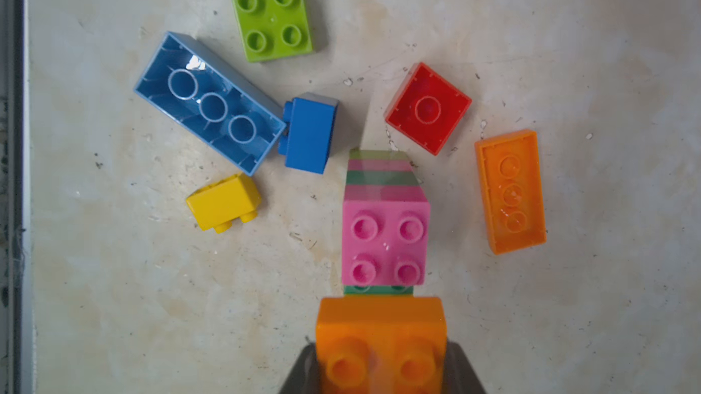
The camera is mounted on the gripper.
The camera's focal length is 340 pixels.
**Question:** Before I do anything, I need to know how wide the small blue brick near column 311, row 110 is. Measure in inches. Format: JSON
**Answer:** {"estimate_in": 0.8}

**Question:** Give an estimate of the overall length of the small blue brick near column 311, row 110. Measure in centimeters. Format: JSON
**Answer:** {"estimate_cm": 3.5}

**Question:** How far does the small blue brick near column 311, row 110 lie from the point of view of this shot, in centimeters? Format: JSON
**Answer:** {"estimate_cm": 15.9}

